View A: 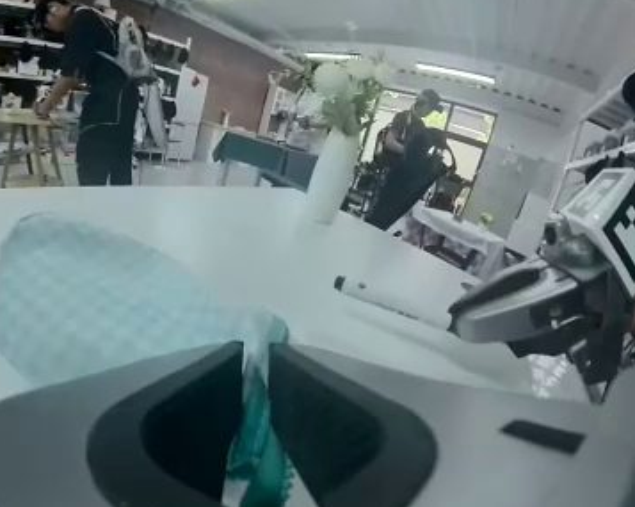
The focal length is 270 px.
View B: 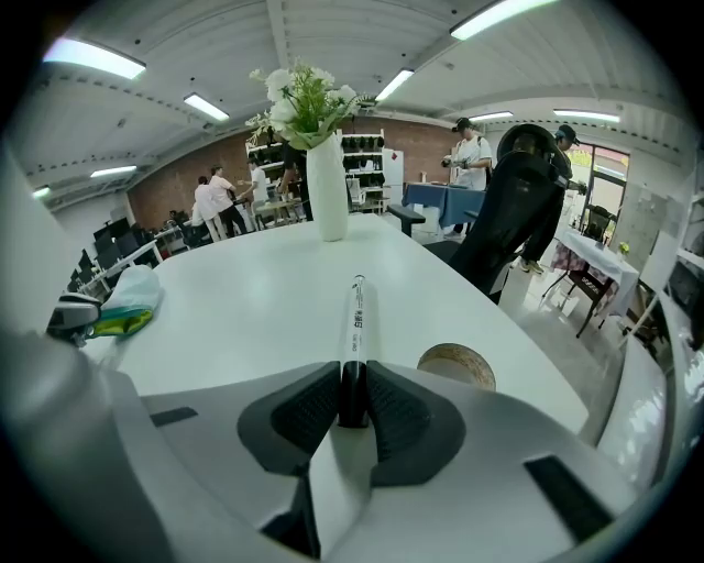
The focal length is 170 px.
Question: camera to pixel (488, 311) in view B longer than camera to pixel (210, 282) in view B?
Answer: no

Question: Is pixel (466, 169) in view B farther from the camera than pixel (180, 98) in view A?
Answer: no

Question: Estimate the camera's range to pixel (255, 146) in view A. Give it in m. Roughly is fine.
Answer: 2.1

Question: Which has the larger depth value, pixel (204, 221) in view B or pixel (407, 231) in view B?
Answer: pixel (204, 221) in view B

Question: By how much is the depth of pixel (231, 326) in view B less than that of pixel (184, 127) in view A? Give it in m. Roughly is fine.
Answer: 3.4

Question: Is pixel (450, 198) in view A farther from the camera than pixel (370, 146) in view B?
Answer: yes

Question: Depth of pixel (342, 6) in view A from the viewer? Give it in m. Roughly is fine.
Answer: 2.9

